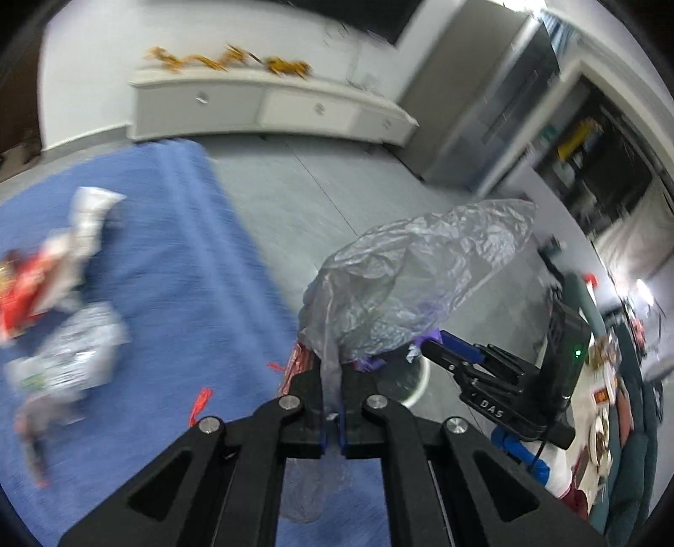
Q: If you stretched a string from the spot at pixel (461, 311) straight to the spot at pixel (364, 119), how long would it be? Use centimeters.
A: 127.7 centimeters.
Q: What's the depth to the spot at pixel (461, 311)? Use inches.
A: 44.9 inches.
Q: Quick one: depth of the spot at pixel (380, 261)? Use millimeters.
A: 109 millimeters.
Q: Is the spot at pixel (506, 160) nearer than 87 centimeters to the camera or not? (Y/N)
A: N.
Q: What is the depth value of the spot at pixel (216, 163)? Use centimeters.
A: 103.6 centimeters.
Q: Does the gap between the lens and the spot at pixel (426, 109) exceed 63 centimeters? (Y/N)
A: Y.
